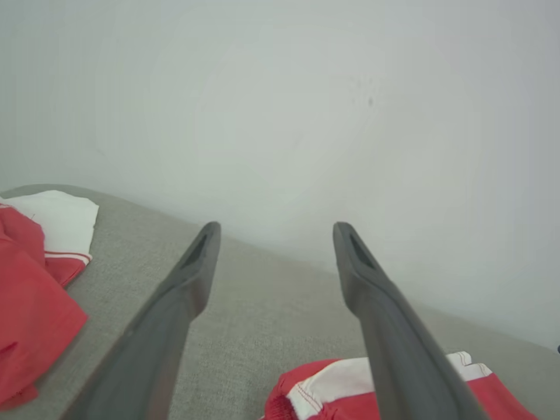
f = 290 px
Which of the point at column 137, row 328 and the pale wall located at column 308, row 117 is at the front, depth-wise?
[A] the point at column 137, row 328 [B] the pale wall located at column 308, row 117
A
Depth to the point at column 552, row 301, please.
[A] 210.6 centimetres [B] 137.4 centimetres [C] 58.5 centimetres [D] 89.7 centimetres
C
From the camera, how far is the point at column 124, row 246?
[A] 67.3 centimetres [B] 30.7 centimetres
B
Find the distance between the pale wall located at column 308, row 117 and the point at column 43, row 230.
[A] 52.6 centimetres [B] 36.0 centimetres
B
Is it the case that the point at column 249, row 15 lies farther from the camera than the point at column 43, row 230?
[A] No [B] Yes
B
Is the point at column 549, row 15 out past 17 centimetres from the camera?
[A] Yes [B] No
A
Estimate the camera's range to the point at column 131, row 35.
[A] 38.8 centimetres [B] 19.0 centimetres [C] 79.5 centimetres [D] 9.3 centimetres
A
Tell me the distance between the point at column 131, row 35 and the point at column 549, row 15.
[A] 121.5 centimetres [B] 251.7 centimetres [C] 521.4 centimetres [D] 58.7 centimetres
D
